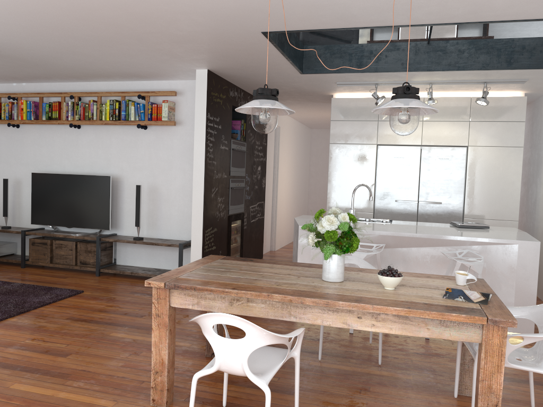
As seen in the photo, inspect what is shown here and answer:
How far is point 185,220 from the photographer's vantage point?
5.98 m

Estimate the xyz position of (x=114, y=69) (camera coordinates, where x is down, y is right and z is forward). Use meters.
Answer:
(-1.55, -1.81, 5.41)

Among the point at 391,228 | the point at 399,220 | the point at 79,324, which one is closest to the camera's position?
the point at 79,324

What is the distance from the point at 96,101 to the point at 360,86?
340 centimetres

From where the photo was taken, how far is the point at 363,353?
365 centimetres

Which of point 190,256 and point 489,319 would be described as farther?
point 190,256

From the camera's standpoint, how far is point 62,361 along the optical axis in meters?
3.28

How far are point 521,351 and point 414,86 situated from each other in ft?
12.3

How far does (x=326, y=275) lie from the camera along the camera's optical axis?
278 centimetres

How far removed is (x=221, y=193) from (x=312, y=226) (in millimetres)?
3128

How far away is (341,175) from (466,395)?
3774 mm

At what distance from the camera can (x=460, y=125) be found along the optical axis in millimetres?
5960

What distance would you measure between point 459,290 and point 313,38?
130 inches

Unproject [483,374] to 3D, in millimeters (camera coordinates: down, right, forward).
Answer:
(804, 999, 2212)

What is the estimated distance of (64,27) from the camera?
3.88 meters

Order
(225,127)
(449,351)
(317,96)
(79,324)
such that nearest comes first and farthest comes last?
1. (449,351)
2. (79,324)
3. (225,127)
4. (317,96)

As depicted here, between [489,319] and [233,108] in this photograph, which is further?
[233,108]

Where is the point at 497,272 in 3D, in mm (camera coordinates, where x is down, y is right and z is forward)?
(608, 1999, 4165)

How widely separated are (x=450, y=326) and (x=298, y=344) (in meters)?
0.78

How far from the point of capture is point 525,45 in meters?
4.63

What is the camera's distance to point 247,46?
424 cm

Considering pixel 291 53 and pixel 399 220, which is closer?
pixel 291 53

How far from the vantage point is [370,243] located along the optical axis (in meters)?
4.51
